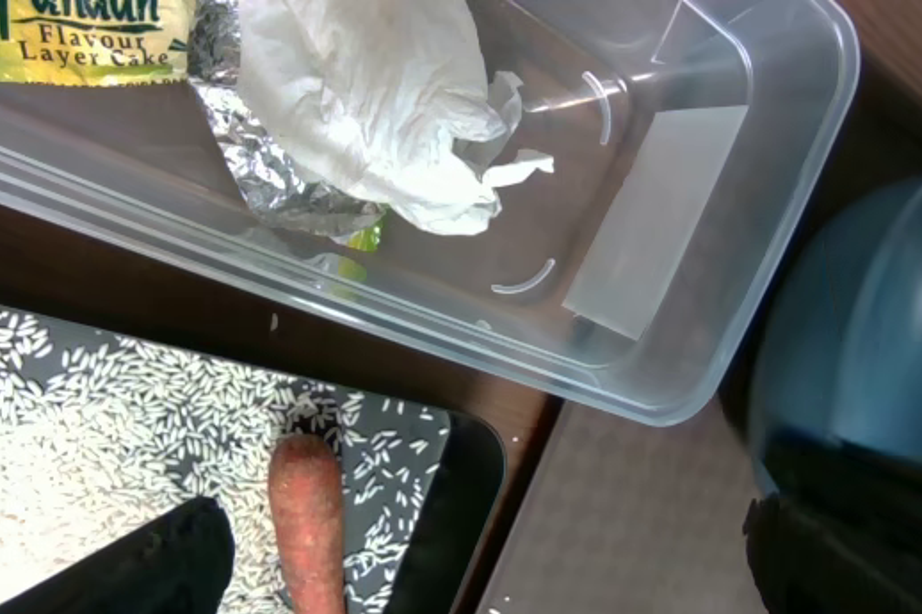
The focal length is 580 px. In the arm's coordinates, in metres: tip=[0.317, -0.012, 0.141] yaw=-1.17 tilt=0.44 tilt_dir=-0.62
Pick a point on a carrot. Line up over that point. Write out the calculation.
Carrot: pixel (305, 477)
Spot straight below the gripper: (343, 324)
Offset right in the image: about -0.020 m
Offset up in the image: about -0.049 m
Image right, in the arm's axes = (cos(yaw), sin(yaw)) = (cos(-1.17), sin(-1.17)) = (0.390, -0.921)
Image up, in the arm's axes = (-sin(yaw), cos(yaw)) = (0.921, 0.390)
Move = offset right * image right + offset up * image up = -0.020 * (0.390, -0.921) + (-0.049) * (0.921, 0.390) = (-0.053, -0.001) m
New position = tip + move = (0.317, -0.012) + (-0.053, -0.001) = (0.264, -0.013) m
Length of the move = sqrt((-0.053)^2 + (-0.001)^2) = 0.053 m
Already lined up (within 0.02 m)? 0.053 >= 0.02, so no
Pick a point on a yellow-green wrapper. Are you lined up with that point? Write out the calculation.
Yellow-green wrapper: pixel (79, 43)
Spot straight below the gripper: (343, 324)
Offset right in the image: about -0.076 m
Offset up in the image: about 0.096 m
Image right, in the arm's axes = (cos(yaw), sin(yaw)) = (cos(-1.17), sin(-1.17)) = (0.390, -0.921)
Image up, in the arm's axes = (-sin(yaw), cos(yaw)) = (0.921, 0.390)
Move = offset right * image right + offset up * image up = -0.076 * (0.390, -0.921) + 0.096 * (0.921, 0.390) = (0.059, 0.107) m
New position = tip + move = (0.317, -0.012) + (0.059, 0.107) = (0.376, 0.095) m
Length of the move = sqrt(0.059^2 + 0.107^2) = 0.122 m
Lined up (within 0.02 m)? 0.122 >= 0.02, so no
